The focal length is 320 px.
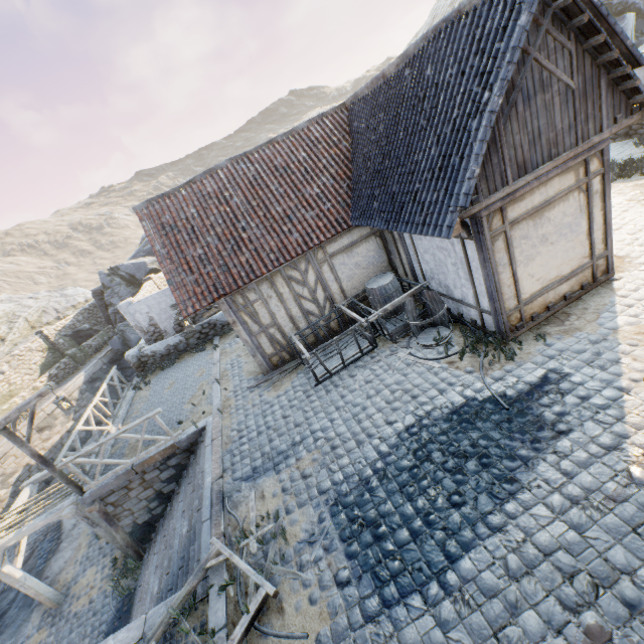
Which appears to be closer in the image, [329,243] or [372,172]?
[372,172]

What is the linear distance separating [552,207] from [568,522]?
540 centimetres

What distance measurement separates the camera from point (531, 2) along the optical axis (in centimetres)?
442

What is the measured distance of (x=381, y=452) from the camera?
6.06m

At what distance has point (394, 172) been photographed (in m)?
7.34

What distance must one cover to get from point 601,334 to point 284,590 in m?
7.12

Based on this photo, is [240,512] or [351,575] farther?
[240,512]

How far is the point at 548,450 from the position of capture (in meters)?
4.84

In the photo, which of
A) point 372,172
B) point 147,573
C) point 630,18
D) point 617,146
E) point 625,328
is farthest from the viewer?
point 630,18

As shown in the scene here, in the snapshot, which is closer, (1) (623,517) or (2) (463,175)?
(1) (623,517)

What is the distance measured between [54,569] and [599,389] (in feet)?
58.3

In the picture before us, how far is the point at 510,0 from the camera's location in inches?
187

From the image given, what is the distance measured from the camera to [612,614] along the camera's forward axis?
3281 millimetres

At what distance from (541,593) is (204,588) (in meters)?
4.94

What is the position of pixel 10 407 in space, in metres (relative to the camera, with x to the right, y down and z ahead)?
(-17.56, 4.79, 18.16)

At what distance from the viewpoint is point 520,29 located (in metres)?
4.52

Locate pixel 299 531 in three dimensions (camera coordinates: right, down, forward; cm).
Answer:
(-38, 355, 545)

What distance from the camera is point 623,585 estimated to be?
3412 millimetres

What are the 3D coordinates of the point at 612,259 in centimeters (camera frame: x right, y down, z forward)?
(643, -139, 713)

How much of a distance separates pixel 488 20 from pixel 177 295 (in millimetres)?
8701

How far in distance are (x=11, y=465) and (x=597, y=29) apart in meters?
24.8

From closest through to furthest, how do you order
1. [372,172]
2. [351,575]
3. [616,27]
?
1. [351,575]
2. [616,27]
3. [372,172]

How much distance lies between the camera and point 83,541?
12.5 m
